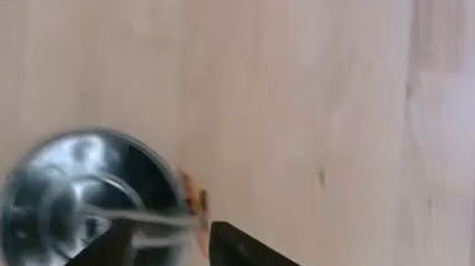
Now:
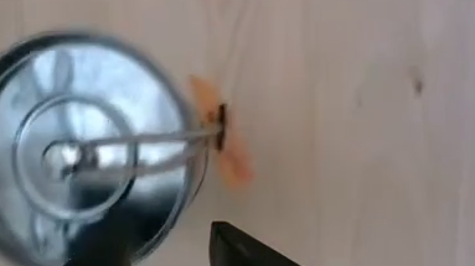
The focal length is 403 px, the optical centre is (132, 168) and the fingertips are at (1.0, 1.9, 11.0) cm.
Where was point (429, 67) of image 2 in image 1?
[330, 164]
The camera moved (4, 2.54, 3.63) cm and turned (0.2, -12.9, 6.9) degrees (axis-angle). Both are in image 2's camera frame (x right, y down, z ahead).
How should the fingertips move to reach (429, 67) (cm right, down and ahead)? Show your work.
In image 1: (330, 164)
Lens distortion: small
Corrected for the turn = (330, 164) rotated by (-0.2, 12.9, -6.9) degrees = (457, 131)
Disparity in y = 131 − 67 = 64 px
Pixels from centre = 131 − 168 = -37 px
Depth = (focal length × move down − pixels from centre × move ahead) / disparity = (403 × 2.54 − (-37) × 3.63) / 64 = (1023.62 − (-134.31)) / 64 = 1157.93 / 64 = 18.1 cm
Right of the camera ≈ 13.6 cm
Down from the camera ≈ -4.6 cm
Offset = (right, down, depth) − fingertips = (13.6, -4.6, 18.1) − (1.0, 1.9, 11.0) = (12.6, -6.5, 7.1) cm
If I closed now, would that point be between the fingertips? no
